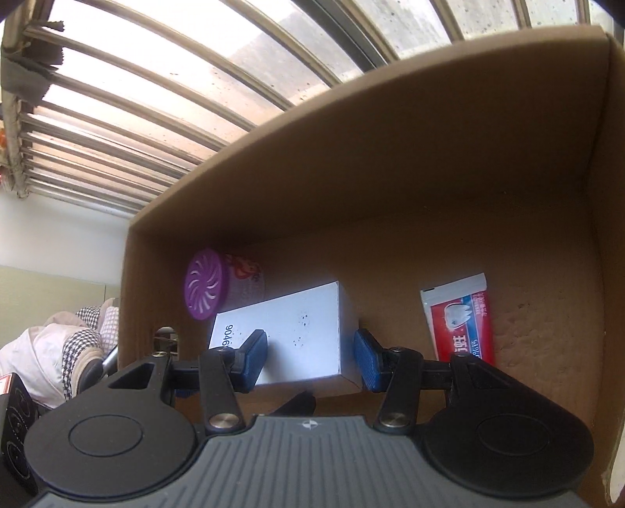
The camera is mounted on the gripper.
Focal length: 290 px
Along the optical axis, the spot at (446, 234) is offset behind the spot at (518, 310) by 3.4 cm.
The distance from the camera to the toothpaste tube at (461, 320) is 14.2 cm.
Checking the spot at (165, 215) against the spot at (482, 244), the farther from the camera turns out to be the spot at (165, 215).
The Euclidean distance from the toothpaste tube at (461, 320) to the spot at (278, 269) measures 15.9 cm.
The estimated distance from the spot at (482, 244) to the spot at (446, 234) is 2.4 cm.
